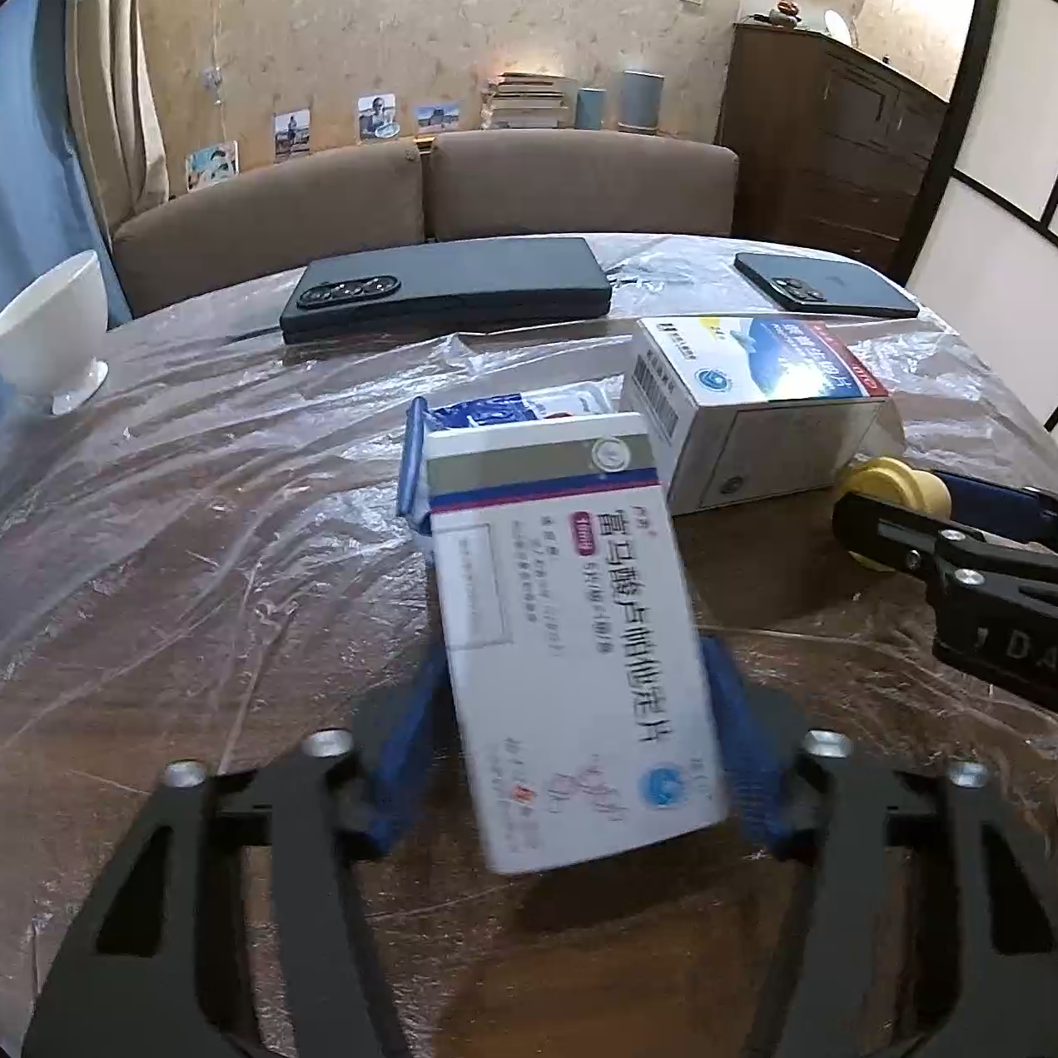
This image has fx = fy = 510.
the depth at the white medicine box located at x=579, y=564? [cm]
9.8 centimetres
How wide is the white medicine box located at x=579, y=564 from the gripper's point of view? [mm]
48 millimetres
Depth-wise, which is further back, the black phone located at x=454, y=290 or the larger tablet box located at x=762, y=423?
The black phone
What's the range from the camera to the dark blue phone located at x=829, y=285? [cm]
27.4 centimetres
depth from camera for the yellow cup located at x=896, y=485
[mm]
131 millimetres
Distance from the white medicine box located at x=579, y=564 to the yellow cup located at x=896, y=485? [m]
0.103 metres
